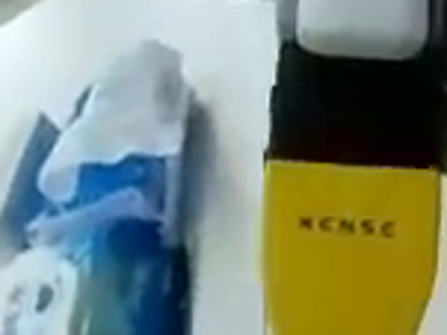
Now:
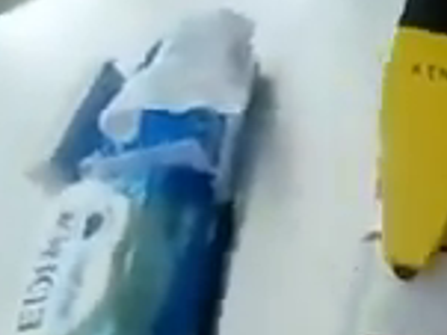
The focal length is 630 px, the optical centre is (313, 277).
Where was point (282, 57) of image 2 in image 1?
[217, 76]
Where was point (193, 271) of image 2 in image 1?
[153, 327]
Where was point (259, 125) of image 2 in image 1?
[200, 159]
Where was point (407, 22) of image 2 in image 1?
moved
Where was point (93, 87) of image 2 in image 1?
[29, 143]
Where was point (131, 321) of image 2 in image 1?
out of view
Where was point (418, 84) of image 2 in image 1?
moved
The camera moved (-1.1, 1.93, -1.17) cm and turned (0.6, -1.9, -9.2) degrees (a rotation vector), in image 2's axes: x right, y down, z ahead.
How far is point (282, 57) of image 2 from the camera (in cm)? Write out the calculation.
Same point in image 1: (217, 76)
Lens distortion: too large to triangulate
Estimated depth ≈ 47.4 cm
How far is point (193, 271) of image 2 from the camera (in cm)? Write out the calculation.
Same point in image 1: (153, 327)
Lens distortion: too large to triangulate
Estimated depth ≈ 32.5 cm
